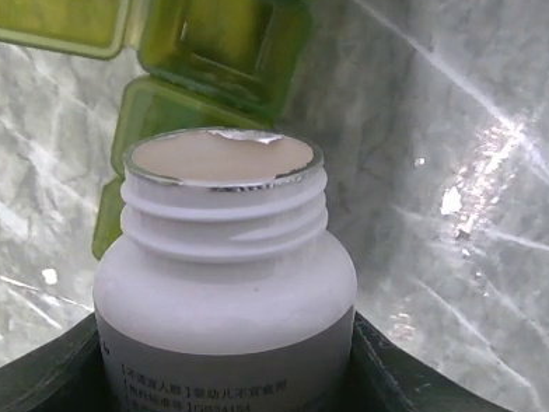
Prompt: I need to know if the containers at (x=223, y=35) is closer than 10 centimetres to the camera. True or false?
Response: false

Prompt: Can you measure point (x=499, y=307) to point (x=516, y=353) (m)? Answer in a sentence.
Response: As the crow flies, point (x=499, y=307) to point (x=516, y=353) is 0.019 metres.

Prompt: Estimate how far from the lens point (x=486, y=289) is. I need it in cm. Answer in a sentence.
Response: In camera coordinates, point (x=486, y=289) has a depth of 17.1 centimetres.

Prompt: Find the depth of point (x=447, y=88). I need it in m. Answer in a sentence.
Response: The estimated depth of point (x=447, y=88) from the camera is 0.151 metres.

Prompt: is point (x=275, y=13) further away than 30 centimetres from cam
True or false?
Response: false

